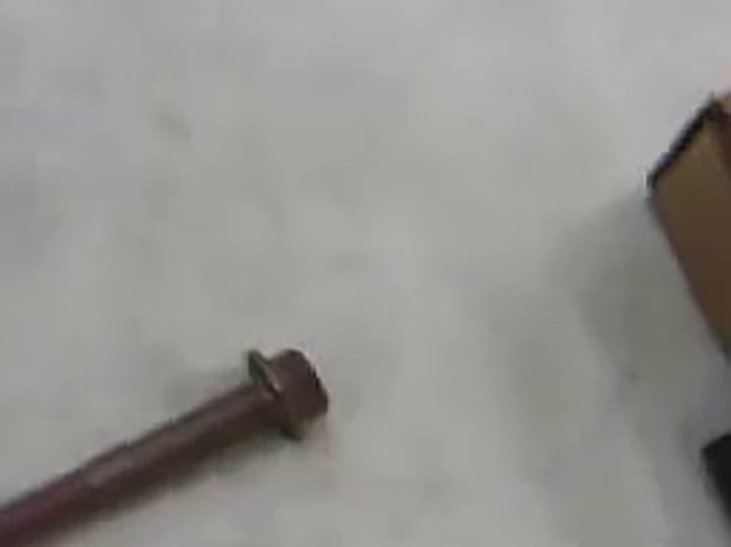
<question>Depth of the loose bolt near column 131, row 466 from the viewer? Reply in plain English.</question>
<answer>The camera sees the loose bolt near column 131, row 466 at a depth of 26.0 cm.</answer>
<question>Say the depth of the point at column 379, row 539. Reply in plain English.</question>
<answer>Looking through the camera, the point at column 379, row 539 is about 27.2 cm away.</answer>
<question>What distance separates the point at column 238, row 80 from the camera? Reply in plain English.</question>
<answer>The z-distance from the camera to the point at column 238, row 80 is 30.8 cm.</answer>
